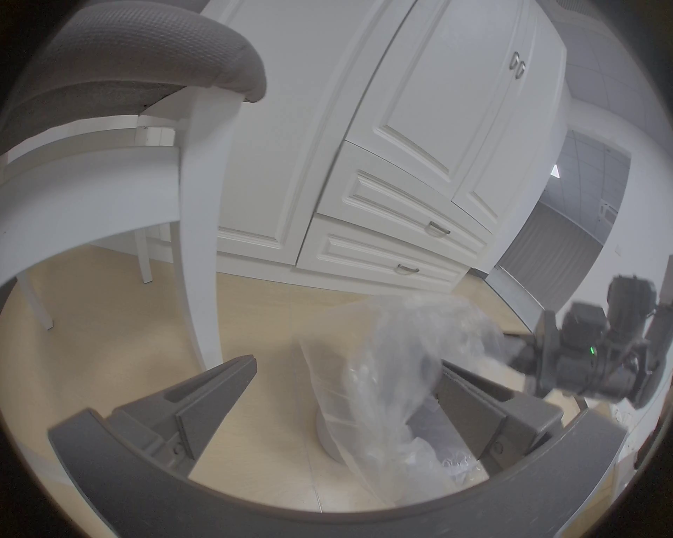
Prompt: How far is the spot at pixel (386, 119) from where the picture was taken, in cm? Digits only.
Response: 33.4

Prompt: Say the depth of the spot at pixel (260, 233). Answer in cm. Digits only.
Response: 44.7

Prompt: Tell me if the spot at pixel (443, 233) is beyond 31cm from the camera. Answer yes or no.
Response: yes

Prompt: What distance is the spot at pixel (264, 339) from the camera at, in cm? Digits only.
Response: 40.1

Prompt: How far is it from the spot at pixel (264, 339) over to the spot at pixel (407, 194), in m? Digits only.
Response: 0.521

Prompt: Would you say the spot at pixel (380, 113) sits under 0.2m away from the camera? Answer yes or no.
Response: no

